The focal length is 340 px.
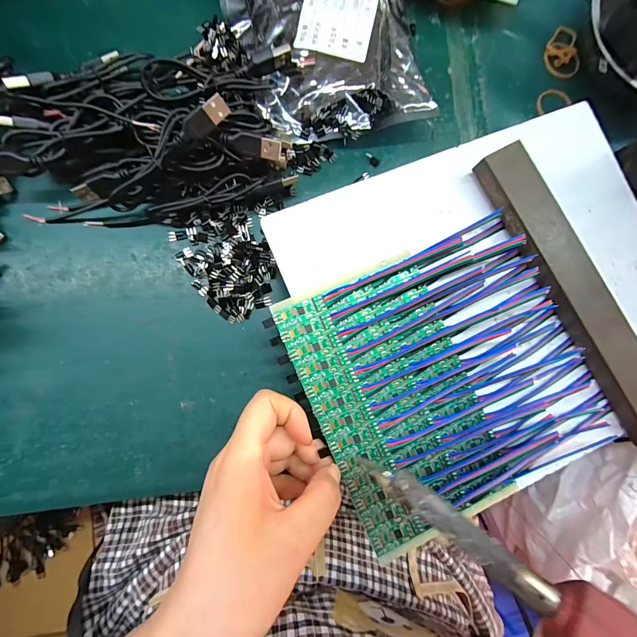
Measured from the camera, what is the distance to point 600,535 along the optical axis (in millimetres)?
518

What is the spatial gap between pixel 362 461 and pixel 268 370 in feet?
0.284

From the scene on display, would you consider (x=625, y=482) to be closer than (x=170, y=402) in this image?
No

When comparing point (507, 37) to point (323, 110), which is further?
point (507, 37)

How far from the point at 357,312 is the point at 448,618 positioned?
10.62 inches

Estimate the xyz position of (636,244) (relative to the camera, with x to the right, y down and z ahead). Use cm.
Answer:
(22.5, -5.3, 24.4)

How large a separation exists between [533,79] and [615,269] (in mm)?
173

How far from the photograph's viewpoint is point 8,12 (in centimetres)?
24.6

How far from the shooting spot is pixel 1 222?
23.1cm

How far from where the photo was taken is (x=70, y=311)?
229 millimetres

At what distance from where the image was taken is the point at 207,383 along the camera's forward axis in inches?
9.29

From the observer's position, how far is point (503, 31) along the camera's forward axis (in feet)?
0.935

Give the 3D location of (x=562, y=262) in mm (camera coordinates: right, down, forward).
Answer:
(152, -35, 214)

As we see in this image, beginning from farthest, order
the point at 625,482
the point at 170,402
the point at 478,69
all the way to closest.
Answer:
1. the point at 625,482
2. the point at 478,69
3. the point at 170,402

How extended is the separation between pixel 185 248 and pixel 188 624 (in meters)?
0.207

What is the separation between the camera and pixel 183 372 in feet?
0.766

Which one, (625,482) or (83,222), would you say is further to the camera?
(625,482)

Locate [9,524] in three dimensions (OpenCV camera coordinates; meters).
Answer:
(-0.723, 0.483, 0.804)

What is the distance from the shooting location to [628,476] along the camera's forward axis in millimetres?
508

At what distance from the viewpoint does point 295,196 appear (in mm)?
255

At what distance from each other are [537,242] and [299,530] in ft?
0.702

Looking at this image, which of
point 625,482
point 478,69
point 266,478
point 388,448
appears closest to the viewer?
point 266,478

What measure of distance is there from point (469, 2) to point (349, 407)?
34.0 centimetres
